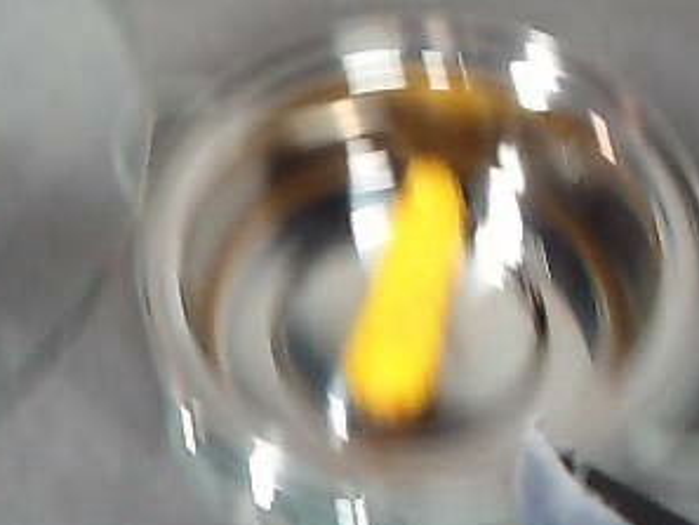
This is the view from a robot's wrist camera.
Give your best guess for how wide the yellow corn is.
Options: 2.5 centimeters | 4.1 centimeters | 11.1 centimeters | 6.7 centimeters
4.1 centimeters

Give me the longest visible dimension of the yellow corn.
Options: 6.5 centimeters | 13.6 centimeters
13.6 centimeters

